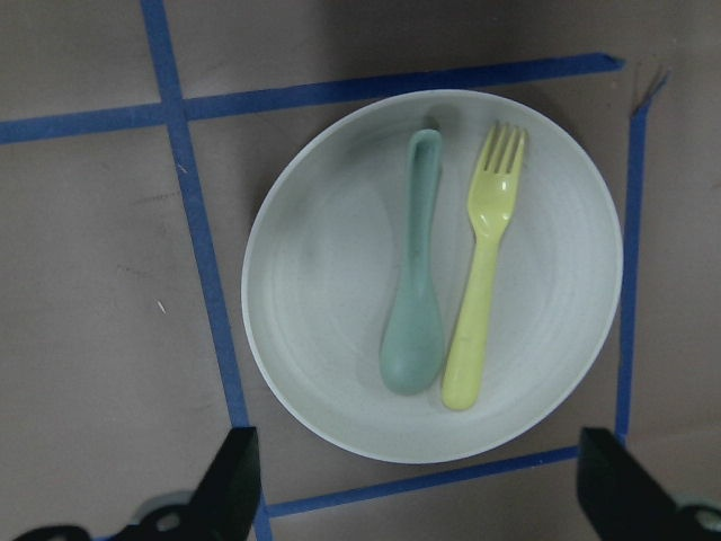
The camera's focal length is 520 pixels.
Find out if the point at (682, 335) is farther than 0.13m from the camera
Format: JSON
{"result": true}

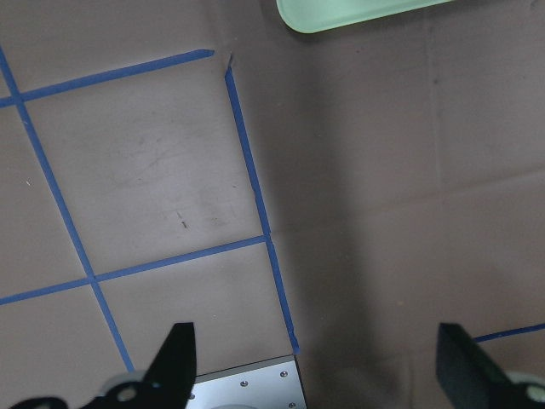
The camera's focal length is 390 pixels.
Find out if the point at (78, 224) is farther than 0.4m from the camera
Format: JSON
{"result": true}

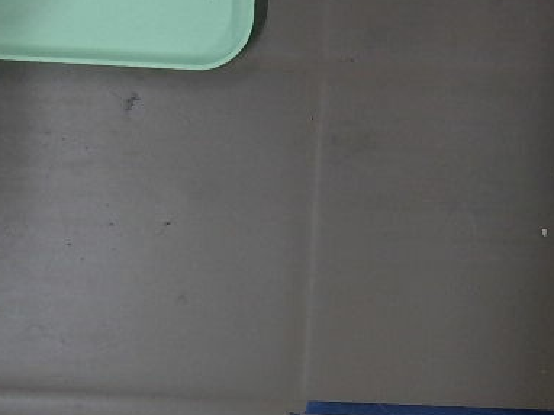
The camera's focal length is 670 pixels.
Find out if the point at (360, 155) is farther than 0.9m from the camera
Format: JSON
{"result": false}

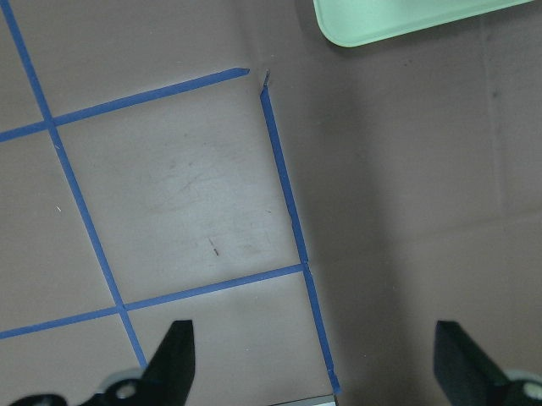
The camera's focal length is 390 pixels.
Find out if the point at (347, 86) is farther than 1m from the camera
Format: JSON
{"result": false}

